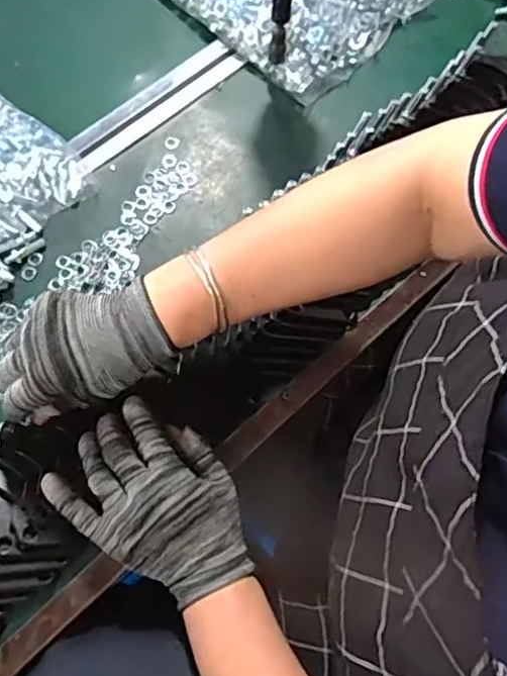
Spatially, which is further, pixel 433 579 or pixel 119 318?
pixel 119 318

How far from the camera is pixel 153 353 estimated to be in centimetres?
40.7

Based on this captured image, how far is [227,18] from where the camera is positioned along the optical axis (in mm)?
602

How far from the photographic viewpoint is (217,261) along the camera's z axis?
40.2cm

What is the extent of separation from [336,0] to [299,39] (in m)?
0.06

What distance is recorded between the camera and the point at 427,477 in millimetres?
288

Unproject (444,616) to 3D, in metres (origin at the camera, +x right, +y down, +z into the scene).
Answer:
(0.076, 0.113, 0.263)

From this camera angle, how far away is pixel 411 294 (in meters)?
0.54

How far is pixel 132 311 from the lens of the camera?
15.79 inches

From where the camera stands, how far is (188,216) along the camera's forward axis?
1.818 ft

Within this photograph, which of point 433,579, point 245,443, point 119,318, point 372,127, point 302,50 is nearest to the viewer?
point 433,579

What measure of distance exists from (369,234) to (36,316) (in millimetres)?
220

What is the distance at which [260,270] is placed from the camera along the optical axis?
39.9cm

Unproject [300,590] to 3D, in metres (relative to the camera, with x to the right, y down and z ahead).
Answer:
(0.042, 0.241, 0.605)

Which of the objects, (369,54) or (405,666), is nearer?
(405,666)

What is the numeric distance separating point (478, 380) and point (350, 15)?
1.589 ft

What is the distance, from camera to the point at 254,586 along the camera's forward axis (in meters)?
0.44

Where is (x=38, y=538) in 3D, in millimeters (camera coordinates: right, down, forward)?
(-154, 142, 431)

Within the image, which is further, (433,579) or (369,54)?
(369,54)

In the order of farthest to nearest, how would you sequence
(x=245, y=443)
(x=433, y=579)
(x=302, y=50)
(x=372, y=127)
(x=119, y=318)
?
(x=302, y=50) → (x=372, y=127) → (x=245, y=443) → (x=119, y=318) → (x=433, y=579)

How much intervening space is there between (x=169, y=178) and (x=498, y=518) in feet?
1.38

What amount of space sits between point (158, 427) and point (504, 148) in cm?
28.0

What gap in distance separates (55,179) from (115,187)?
0.05 meters
